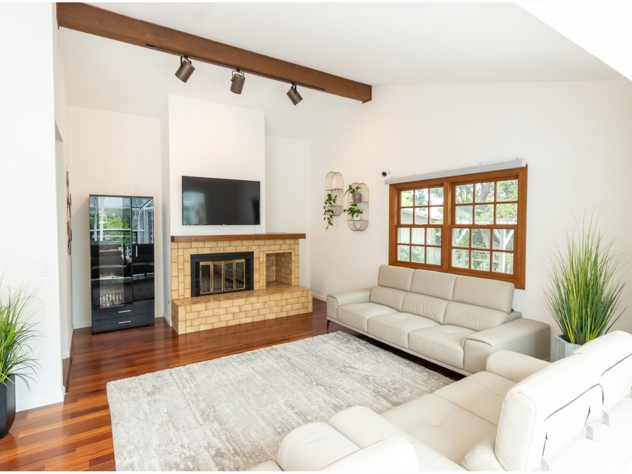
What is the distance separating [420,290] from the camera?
4.28 m

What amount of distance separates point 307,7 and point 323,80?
1.98 metres

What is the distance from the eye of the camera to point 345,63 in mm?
3937

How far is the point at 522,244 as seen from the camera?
3595 mm

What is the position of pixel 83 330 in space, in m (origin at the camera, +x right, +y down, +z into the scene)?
(-3.11, 1.25, 4.64)

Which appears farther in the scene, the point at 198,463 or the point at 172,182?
the point at 172,182

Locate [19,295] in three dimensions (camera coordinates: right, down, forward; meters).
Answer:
(-2.25, 0.45, 2.63)

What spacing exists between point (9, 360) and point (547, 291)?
4.45 m

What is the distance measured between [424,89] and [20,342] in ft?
15.7

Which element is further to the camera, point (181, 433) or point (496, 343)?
point (496, 343)

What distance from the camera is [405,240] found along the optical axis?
4.98 meters

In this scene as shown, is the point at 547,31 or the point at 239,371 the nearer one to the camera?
the point at 547,31

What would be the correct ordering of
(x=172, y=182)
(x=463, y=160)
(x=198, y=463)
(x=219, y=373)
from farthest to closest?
(x=172, y=182) > (x=463, y=160) > (x=219, y=373) > (x=198, y=463)

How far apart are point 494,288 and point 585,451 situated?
2209 millimetres

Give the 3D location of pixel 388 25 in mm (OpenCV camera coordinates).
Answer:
(558, -1631, 2733)

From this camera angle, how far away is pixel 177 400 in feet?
9.23

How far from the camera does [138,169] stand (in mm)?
5118

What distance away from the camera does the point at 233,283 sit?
549 cm

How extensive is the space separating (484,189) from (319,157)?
321 cm

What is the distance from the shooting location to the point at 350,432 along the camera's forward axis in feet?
5.33

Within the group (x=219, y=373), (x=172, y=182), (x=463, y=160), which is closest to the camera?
(x=219, y=373)

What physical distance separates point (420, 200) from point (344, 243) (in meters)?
1.58

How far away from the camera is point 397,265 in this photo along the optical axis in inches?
196
